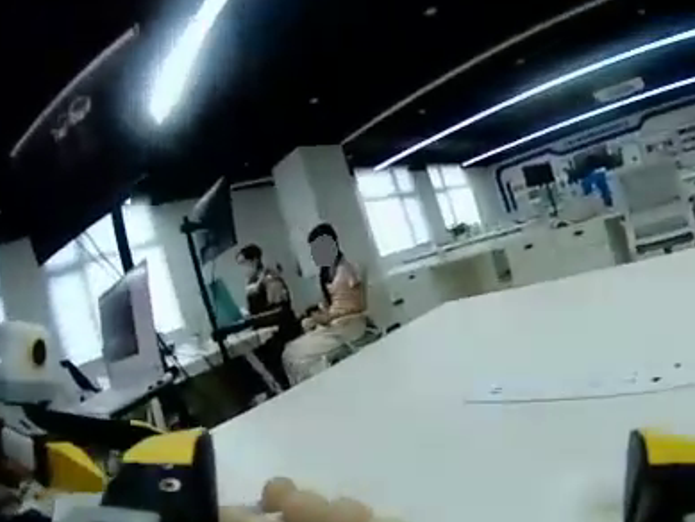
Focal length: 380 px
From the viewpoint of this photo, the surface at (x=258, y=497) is 13.8 inches away.
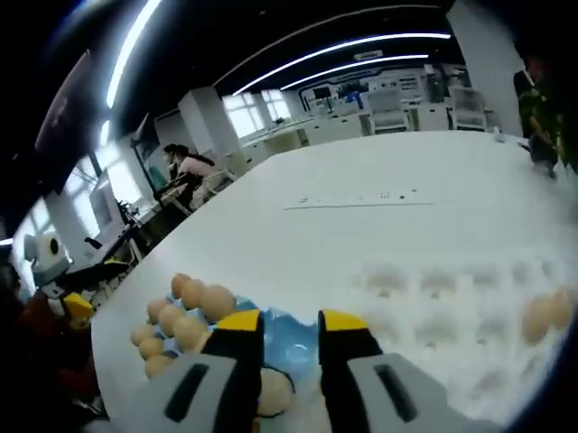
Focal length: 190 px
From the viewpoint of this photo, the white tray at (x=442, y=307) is 4.7 inches away.
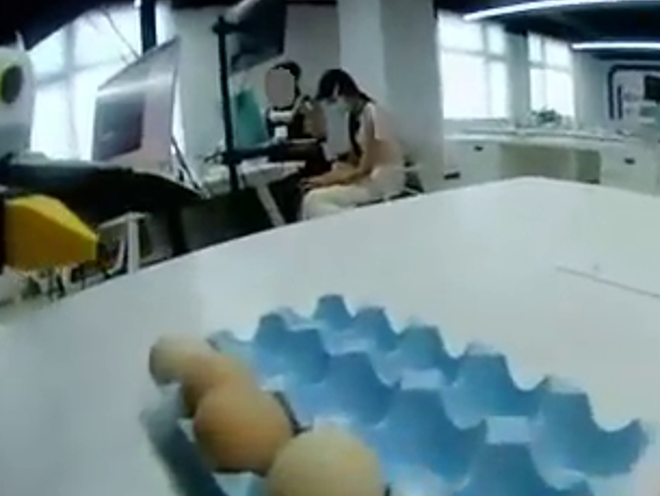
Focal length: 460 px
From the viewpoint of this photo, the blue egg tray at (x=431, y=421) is 6.9 inches away.
